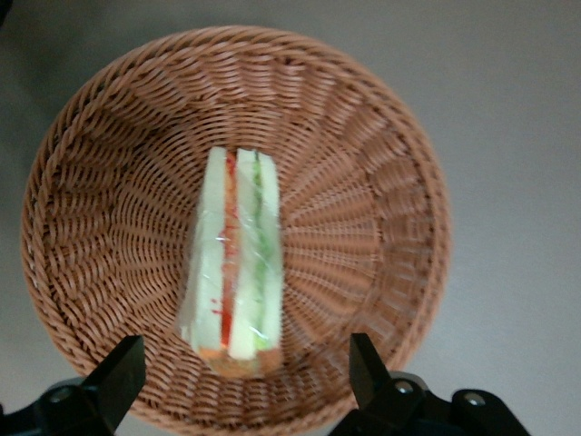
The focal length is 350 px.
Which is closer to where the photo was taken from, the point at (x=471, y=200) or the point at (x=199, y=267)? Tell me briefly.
Looks like the point at (x=199, y=267).
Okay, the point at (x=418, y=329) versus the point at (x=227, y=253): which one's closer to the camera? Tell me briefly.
The point at (x=227, y=253) is closer.
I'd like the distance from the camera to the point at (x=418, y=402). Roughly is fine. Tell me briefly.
Estimated at 10 centimetres.
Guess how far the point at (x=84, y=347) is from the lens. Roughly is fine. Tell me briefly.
The camera is 25 centimetres from the point at (x=84, y=347).
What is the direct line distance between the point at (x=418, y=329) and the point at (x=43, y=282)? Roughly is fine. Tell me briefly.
Best guess: 26 centimetres.
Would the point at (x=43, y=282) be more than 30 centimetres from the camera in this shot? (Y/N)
N.
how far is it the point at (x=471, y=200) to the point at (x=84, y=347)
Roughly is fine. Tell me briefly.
roughly 33 centimetres
